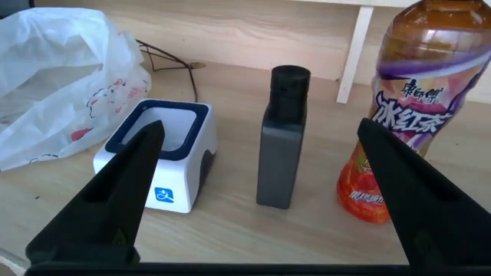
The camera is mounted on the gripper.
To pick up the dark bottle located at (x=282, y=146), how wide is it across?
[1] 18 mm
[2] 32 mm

2

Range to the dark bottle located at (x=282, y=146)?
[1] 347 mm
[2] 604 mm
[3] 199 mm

3

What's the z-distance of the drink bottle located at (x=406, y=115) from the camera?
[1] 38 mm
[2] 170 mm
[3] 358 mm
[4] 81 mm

2

